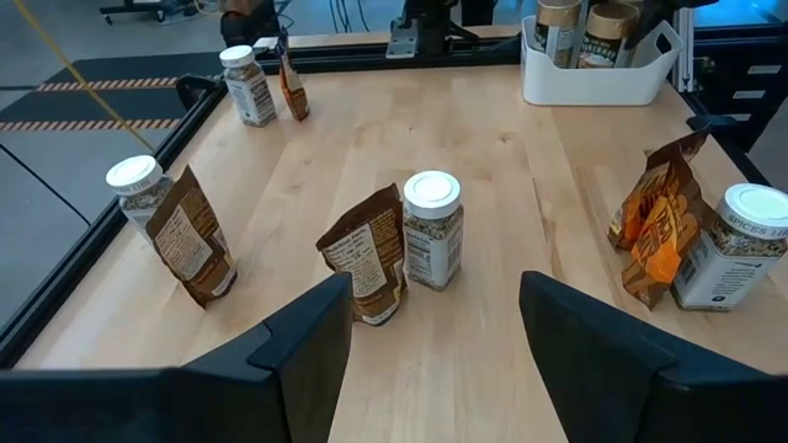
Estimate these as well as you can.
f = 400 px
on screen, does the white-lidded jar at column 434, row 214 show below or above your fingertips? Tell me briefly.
The white-lidded jar at column 434, row 214 appears above the fingertips in the frame.

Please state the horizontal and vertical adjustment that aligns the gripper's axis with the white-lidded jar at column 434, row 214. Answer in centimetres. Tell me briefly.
It's 1.7 centimetres right and 4.1 centimetres down.

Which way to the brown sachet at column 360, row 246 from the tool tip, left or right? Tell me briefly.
Left for the brown sachet at column 360, row 246.

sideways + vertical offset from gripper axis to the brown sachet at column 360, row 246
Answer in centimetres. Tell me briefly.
Shift 3.9 centimetres left and 6.1 centimetres down.

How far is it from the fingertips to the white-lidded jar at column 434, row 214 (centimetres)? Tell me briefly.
19.9 centimetres away.

